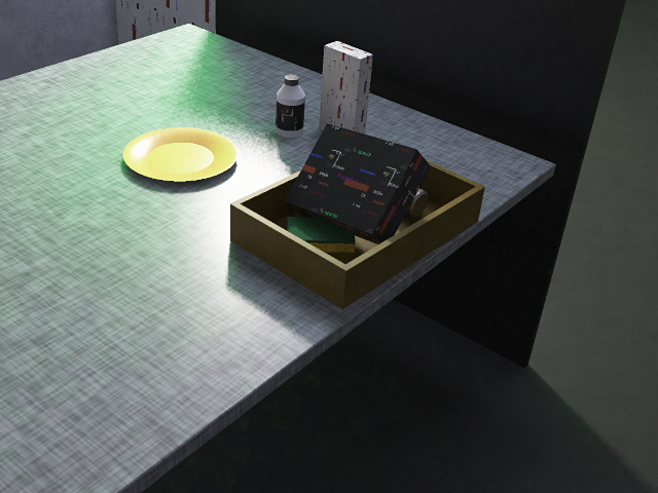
* **the sponge at (321,234)-to-plate at (180,154) depth gap:** 0.25 metres.
* **measured depth of point (307,379):** 2.10 metres.
* **depth reading for point (354,49):** 1.70 metres.
* **dist the sponge at (321,234) to point (354,49):** 0.48 metres.
* **line length the bottle at (290,108) to the plate at (180,154):** 0.25 metres.
* **point (328,182)-the bottle at (290,108) closer to camera:** Point (328,182).
* **estimated depth of the box at (344,86):** 1.72 metres.
* **measured distance point (307,379) to point (455,190):** 0.77 metres.
